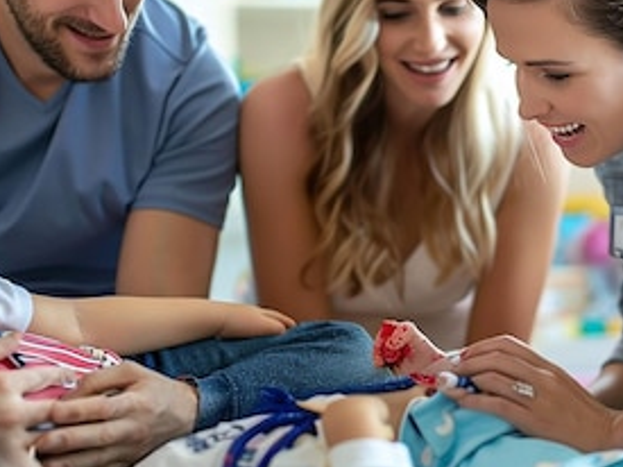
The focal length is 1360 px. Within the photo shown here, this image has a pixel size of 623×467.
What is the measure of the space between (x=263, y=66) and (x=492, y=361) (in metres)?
2.68

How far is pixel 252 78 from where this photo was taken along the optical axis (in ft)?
12.3

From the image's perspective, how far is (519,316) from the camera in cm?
209

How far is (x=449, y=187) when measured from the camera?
6.85 ft

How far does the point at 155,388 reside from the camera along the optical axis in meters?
1.37

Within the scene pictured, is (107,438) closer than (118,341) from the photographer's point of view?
Yes

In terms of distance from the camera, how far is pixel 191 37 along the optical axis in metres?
2.02

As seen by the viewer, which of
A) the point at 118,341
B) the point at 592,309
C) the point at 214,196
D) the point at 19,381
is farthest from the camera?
the point at 592,309

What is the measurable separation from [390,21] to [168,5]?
0.33 metres

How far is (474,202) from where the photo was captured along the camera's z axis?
6.86ft

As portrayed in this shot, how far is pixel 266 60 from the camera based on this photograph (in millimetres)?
3888

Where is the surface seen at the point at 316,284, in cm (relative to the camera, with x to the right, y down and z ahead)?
(1, 8, 211)

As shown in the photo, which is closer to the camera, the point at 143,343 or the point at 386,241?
the point at 143,343

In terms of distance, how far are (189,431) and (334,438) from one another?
33 cm

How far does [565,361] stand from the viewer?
10.8 feet

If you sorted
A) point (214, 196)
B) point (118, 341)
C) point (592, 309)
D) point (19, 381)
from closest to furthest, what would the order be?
point (19, 381) < point (118, 341) < point (214, 196) < point (592, 309)

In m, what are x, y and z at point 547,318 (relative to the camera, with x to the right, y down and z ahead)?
(0.59, 0.21, 3.37)

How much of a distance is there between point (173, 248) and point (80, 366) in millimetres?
462

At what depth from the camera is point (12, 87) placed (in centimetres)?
188

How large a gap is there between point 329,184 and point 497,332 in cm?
34

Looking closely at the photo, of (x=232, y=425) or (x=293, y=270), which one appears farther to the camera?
(x=293, y=270)

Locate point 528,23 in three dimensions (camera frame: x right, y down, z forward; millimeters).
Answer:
(234, -225, 1449)

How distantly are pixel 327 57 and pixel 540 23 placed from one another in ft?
2.27
